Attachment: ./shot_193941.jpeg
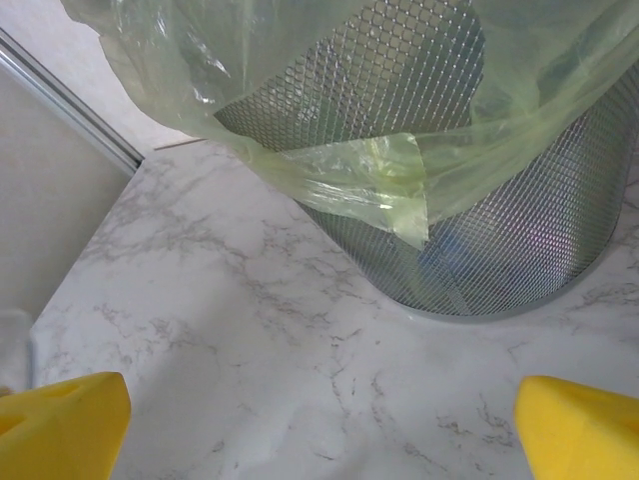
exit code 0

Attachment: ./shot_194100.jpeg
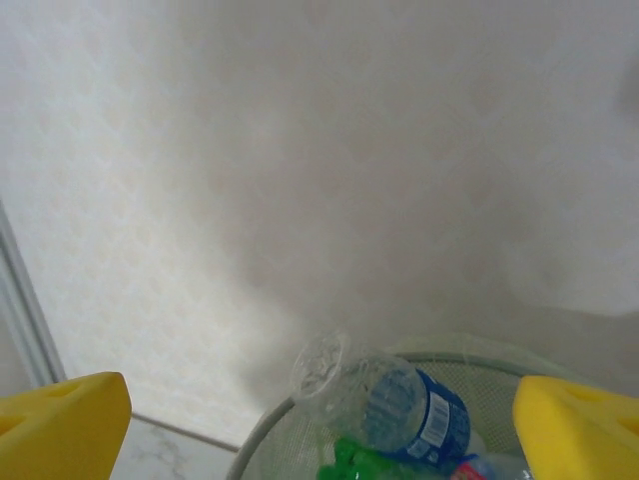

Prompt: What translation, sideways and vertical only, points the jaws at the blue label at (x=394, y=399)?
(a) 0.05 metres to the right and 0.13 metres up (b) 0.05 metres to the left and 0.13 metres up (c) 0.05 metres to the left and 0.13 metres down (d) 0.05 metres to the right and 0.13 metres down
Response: (d) 0.05 metres to the right and 0.13 metres down

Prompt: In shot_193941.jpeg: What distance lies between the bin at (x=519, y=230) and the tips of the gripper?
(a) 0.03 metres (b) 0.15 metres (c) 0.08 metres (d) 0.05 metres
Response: (b) 0.15 metres

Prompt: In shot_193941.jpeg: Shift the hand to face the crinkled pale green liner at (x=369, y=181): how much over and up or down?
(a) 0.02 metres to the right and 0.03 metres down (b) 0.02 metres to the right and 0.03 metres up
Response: (b) 0.02 metres to the right and 0.03 metres up

